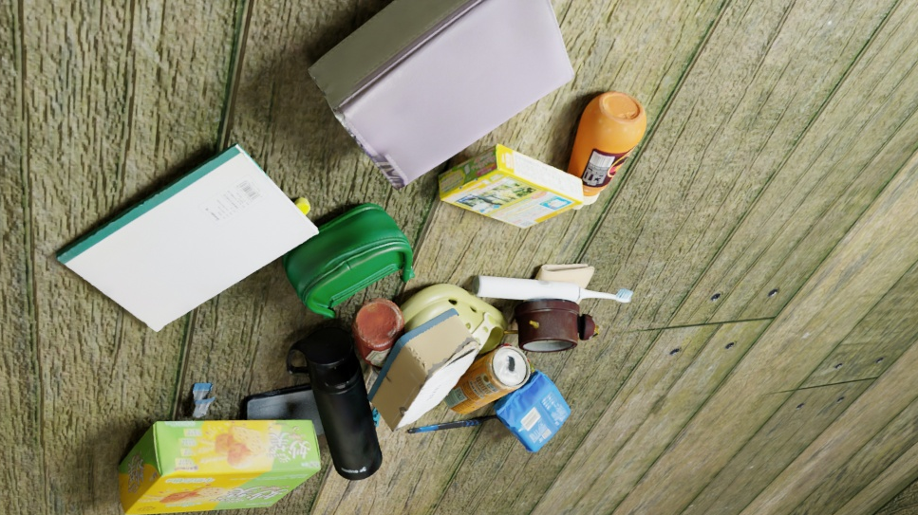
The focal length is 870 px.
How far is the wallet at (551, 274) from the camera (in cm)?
115.8
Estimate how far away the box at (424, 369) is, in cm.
99.3
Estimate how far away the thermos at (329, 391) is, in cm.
110.5
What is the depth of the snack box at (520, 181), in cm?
93.4
